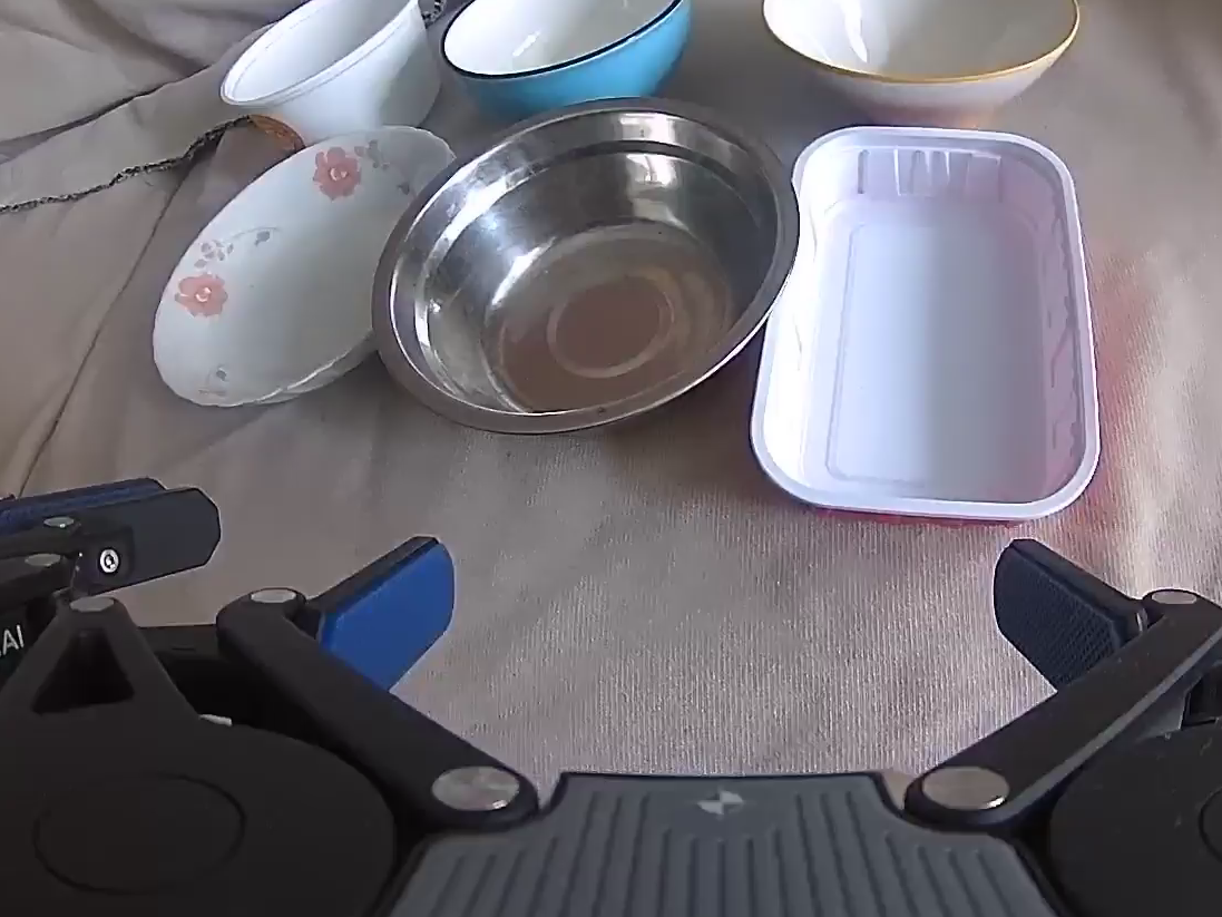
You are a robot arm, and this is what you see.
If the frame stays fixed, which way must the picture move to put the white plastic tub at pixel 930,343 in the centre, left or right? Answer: left
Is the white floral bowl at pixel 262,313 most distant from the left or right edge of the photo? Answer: right
